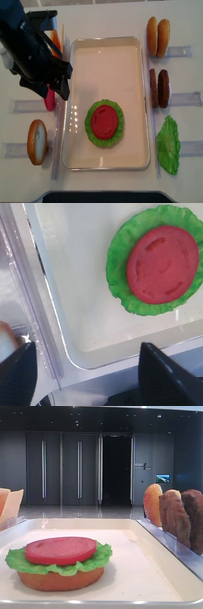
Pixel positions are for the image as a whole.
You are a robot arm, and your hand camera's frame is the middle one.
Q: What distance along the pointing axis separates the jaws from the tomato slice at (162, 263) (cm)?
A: about 13.4 cm
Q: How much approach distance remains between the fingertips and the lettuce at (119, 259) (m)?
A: about 0.135 m
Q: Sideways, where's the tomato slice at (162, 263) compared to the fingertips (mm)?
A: right: 81 mm
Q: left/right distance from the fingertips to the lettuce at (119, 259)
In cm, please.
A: right: 3.5 cm
